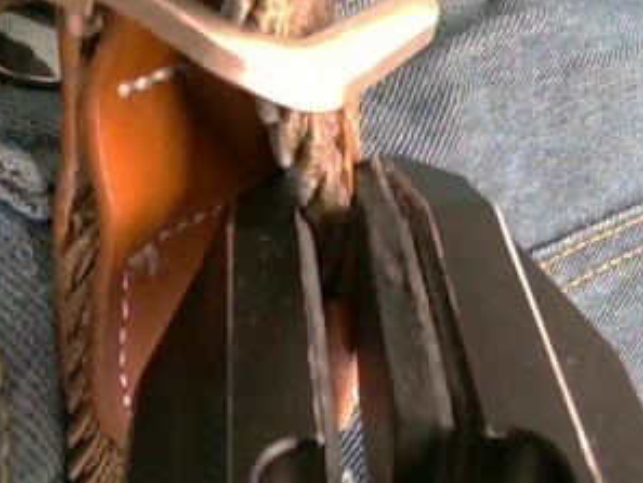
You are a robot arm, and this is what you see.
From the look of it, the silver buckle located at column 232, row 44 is seven centimetres from the camera.
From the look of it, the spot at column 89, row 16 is nine centimetres from the camera.
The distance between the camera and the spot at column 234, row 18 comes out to seven centimetres.
